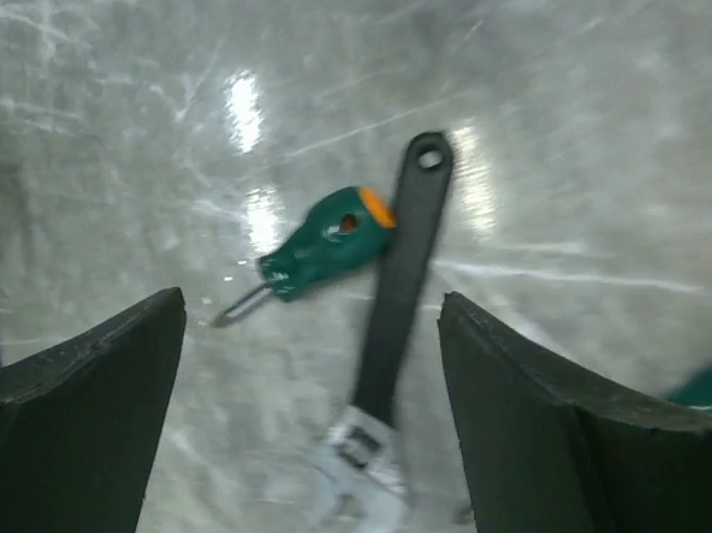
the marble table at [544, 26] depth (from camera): 251 mm
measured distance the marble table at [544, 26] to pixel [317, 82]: 107 mm
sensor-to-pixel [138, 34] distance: 274 mm
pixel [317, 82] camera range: 263 mm
